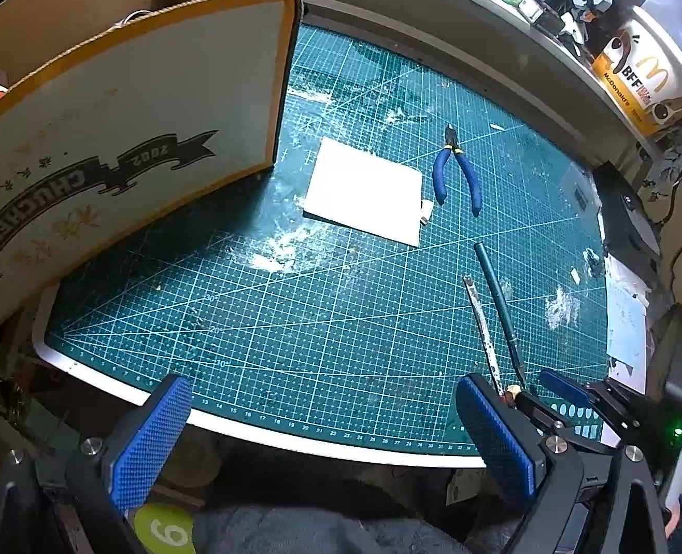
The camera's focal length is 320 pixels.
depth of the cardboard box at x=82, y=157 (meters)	0.109
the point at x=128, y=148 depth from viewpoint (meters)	0.129
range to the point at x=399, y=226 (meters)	0.255
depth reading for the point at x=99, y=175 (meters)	0.128
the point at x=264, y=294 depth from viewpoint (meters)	0.212
